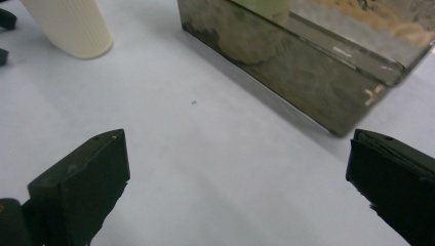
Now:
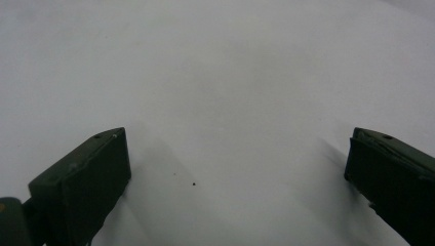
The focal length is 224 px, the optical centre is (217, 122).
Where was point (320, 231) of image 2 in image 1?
out of view
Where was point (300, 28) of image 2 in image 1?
[271, 178]
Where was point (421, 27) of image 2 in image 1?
hidden
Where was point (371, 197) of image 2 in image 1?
on the gripper
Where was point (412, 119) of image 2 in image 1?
out of view
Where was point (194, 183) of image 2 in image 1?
out of view
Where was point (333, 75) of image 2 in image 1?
[291, 223]
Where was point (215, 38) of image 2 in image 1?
[212, 186]
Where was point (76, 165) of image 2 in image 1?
on the gripper
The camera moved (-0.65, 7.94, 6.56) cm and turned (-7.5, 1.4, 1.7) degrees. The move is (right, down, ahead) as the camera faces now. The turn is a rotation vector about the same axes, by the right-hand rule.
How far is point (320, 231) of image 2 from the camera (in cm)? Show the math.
Match in image 1: out of view, so can't triangulate
Depth by eye ~ 8.7 cm
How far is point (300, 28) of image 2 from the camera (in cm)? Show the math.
Match in image 1: (271, 178)
Lens distortion: small
Corrected for the turn = (271, 178) rotated by (7.5, -1.4, -1.7) degrees = (265, 146)
Disparity in y = 146 - 28 = 118 px
Pixels from centre = 146 - 122 = 24 px
Depth = (focal length * move down - pixels from centre * move ahead) / disparity = (224 * 7.94 - 24 * 6.56) / 118 = (1778.56 - 157.44) / 118 = 1621.12 / 118 = 13.7 cm
